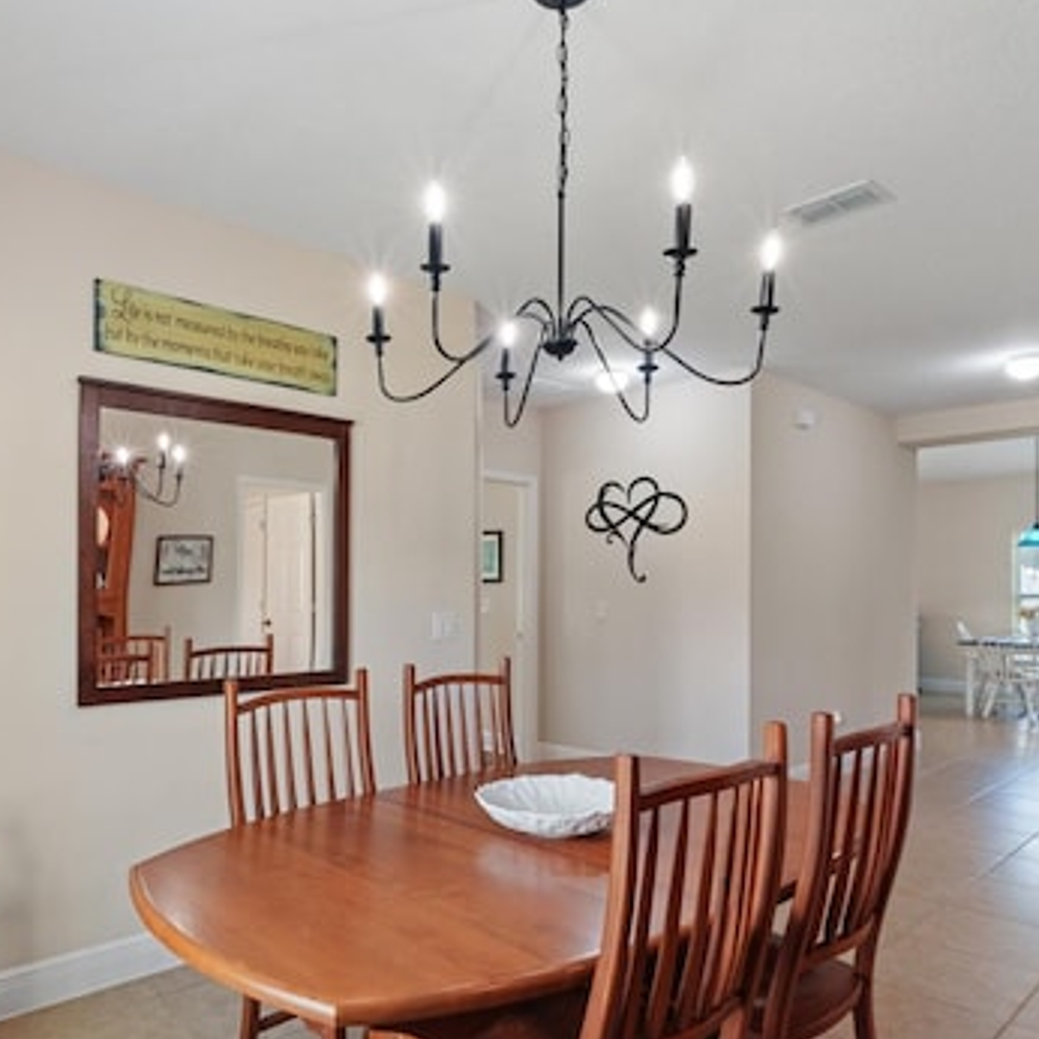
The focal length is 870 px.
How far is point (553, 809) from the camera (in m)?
2.095
